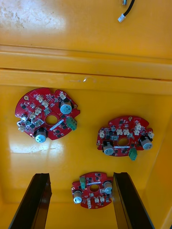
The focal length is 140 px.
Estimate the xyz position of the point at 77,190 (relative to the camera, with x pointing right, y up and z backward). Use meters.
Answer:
(-0.010, -0.160, -0.279)

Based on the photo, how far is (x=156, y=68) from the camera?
13.8 cm

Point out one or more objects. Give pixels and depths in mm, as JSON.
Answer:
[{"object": "yellow bin", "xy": [86, 64], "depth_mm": 133}]

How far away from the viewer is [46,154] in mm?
251

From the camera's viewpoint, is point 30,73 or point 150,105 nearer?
point 30,73

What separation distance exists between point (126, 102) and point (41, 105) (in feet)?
0.43

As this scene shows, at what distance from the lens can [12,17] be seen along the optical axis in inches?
6.66

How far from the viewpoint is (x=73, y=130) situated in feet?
0.77

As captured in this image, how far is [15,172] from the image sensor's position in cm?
26.6

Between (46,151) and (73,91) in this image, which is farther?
(46,151)

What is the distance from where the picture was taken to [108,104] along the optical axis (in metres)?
0.22

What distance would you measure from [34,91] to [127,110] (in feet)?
0.47

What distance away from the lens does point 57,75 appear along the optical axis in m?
0.14

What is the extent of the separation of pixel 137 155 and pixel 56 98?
0.601 feet

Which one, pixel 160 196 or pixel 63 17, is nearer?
pixel 63 17

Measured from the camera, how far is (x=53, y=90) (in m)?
0.20

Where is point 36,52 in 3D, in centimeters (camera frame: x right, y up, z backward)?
(-5.1, 6.5, -15.6)

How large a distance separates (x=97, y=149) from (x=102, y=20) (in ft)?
0.65
